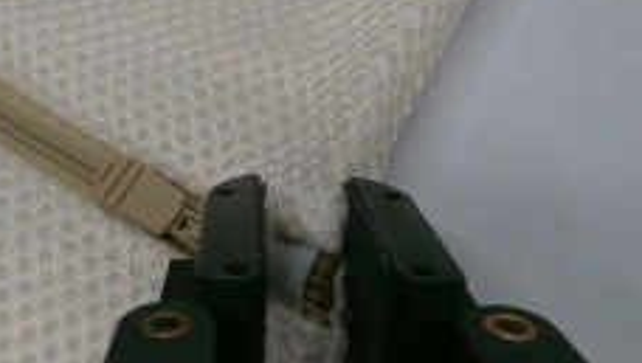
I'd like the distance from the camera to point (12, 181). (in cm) 11.7 cm
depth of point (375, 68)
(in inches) 4.8 in
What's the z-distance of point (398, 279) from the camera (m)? 0.073 m
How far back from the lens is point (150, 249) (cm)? 11.1 cm
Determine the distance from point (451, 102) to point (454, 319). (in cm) 6.5 cm
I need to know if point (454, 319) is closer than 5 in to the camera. yes
